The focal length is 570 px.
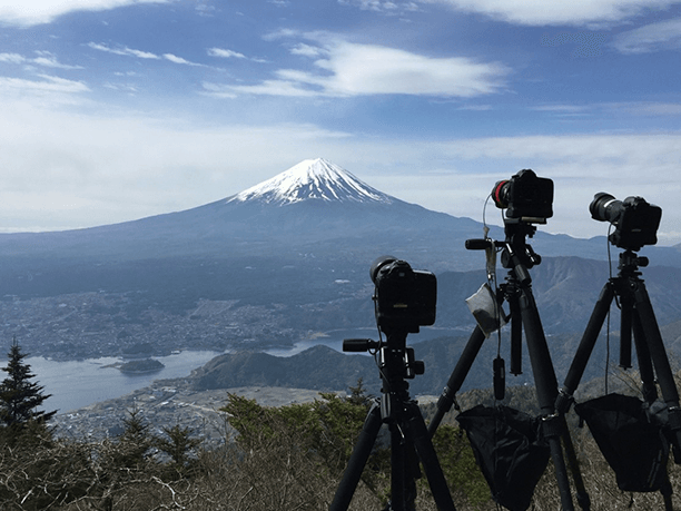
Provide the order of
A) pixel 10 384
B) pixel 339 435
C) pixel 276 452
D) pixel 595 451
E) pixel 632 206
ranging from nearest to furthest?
pixel 632 206 < pixel 276 452 < pixel 595 451 < pixel 339 435 < pixel 10 384

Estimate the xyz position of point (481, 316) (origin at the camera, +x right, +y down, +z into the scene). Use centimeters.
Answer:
(69, 30, 275)

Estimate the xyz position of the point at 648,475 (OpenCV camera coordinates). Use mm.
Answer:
(1574, 1128, 2890)

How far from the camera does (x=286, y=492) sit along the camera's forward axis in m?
4.69

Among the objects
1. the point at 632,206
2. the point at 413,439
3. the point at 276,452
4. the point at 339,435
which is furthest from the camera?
the point at 339,435

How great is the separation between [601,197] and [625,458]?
4.50 feet

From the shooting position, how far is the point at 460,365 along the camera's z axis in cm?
299

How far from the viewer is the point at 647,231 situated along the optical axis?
2773mm

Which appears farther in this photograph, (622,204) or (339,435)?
(339,435)

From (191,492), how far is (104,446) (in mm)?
1320

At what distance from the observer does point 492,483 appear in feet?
9.55

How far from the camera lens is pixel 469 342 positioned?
9.77ft

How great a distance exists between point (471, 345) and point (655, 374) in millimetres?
926

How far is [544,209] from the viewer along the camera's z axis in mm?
2936

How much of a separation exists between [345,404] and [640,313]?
6801mm

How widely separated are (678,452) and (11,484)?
634 centimetres

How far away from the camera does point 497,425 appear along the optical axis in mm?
2875

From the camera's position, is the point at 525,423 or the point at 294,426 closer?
the point at 525,423

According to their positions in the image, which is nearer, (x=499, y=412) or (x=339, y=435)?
(x=499, y=412)

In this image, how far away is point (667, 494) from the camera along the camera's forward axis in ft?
9.43

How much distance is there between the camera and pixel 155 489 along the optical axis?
594 centimetres

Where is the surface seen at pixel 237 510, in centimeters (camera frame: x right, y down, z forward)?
(-73, 181, 402)

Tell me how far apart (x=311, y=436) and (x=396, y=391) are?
662 cm
